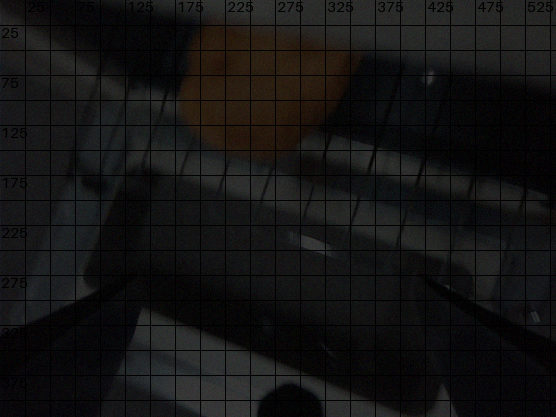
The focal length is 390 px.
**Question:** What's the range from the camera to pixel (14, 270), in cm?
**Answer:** ~30.8 centimetres

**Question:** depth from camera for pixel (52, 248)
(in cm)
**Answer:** ~27.9 centimetres

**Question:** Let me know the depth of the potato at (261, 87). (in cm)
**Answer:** ~13.9 centimetres

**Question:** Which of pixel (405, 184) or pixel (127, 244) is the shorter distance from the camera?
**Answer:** pixel (405, 184)

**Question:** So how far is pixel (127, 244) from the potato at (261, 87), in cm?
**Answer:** ~20.2 centimetres

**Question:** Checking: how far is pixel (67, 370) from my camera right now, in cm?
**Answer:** ~8.9 centimetres

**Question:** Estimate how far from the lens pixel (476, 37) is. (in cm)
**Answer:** ~6.1 centimetres

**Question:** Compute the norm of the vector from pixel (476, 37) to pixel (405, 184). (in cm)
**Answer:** ~18.5 centimetres

